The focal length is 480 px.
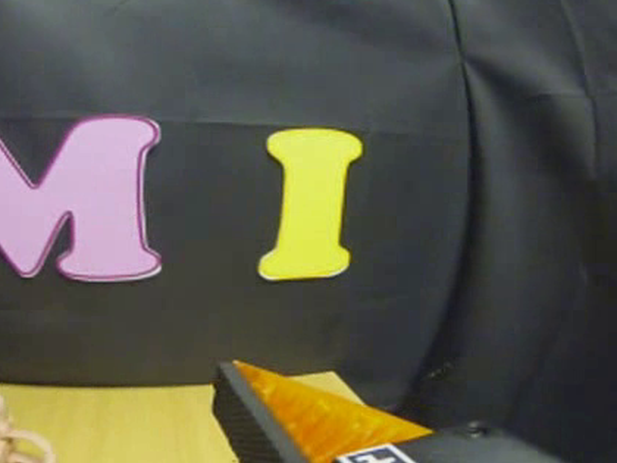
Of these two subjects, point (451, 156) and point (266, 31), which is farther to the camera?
point (451, 156)

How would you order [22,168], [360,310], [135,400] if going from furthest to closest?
1. [360,310]
2. [135,400]
3. [22,168]

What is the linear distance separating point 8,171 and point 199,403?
0.553 meters

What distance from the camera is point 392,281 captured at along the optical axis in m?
0.872

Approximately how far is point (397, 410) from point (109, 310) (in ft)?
2.249

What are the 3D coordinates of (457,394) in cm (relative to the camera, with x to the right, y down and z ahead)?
(35.4, 37.5, 91.6)

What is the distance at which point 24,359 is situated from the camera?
2.076ft

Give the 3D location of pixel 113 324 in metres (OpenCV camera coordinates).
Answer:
(-0.292, 0.169, 0.673)

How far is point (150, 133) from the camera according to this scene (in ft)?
2.122

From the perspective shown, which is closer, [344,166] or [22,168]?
[22,168]

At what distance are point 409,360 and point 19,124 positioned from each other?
34.70 inches

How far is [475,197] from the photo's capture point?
92.7cm

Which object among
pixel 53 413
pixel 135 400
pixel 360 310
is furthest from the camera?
pixel 360 310

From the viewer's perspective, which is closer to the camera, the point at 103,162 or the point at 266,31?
the point at 103,162

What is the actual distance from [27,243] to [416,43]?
0.818 metres

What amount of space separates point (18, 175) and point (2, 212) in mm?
68

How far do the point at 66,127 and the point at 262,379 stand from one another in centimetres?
60.3

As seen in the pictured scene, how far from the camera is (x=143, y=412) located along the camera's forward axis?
2.340ft

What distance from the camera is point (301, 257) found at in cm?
77.3

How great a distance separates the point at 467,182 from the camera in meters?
0.932

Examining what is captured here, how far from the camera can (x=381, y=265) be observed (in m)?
0.852

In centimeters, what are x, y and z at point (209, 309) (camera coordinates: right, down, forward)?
(-15.2, 14.1, 73.0)

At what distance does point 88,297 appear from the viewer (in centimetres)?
64.5
